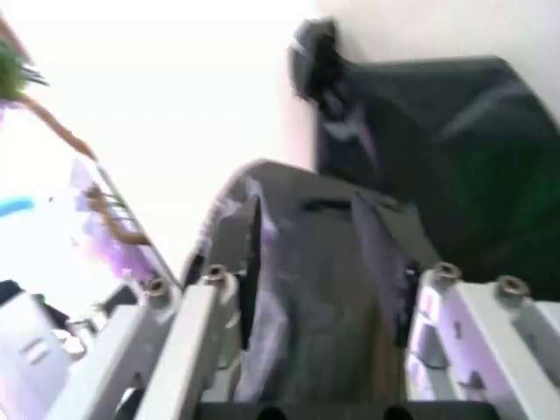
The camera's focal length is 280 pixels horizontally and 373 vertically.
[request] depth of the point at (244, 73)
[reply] Around 44.7 centimeters.
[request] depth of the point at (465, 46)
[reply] Around 29.6 centimeters.
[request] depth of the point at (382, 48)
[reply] Around 33.7 centimeters.
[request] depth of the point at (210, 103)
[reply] Around 50.2 centimeters.
